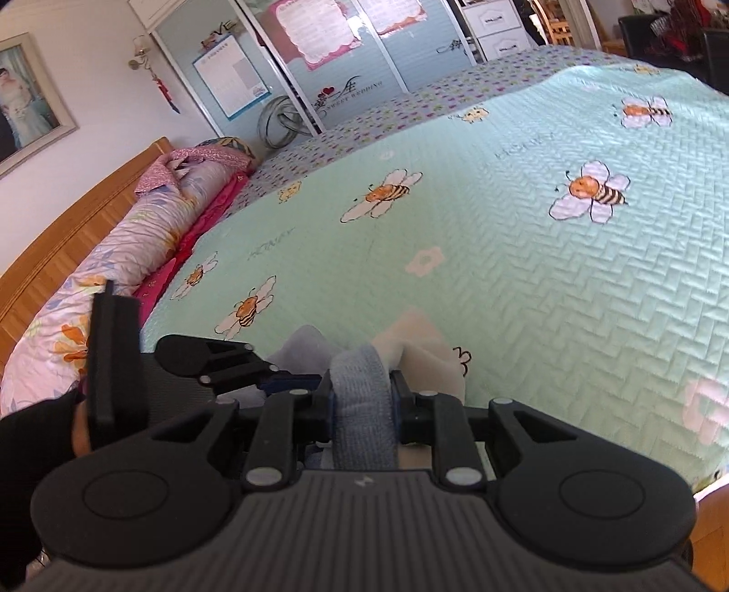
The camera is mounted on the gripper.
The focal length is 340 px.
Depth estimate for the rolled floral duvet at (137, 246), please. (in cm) 88.6 centimetres
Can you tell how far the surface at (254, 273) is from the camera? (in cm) 64.4 centimetres
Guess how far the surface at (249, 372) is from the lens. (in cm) 24.0 centimetres
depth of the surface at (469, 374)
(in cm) 27.0 centimetres
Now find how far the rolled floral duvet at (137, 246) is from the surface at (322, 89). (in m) 1.800 metres
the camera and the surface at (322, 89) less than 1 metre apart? no
